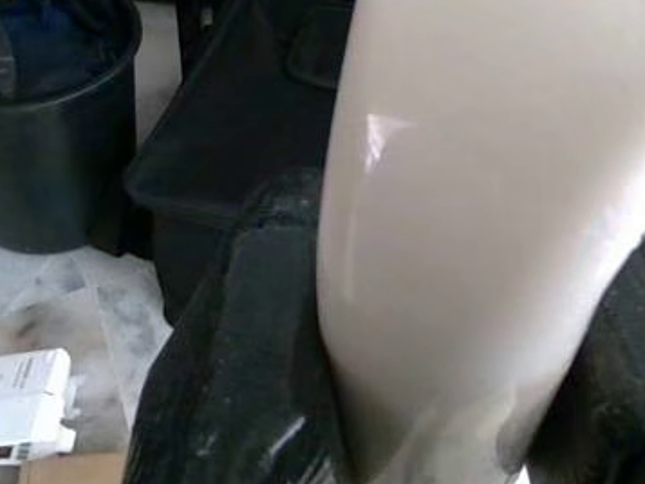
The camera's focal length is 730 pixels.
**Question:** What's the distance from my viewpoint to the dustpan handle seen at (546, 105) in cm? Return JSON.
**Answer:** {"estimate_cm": 6.7}

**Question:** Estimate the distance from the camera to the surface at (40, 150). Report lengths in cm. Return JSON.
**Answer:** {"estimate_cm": 80.7}

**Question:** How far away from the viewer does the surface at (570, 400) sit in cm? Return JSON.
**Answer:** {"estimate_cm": 6.1}

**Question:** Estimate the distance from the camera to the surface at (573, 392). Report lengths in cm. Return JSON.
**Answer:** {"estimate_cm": 6.0}

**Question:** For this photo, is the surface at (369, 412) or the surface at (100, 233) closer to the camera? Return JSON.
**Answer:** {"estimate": "surface at (369, 412)"}

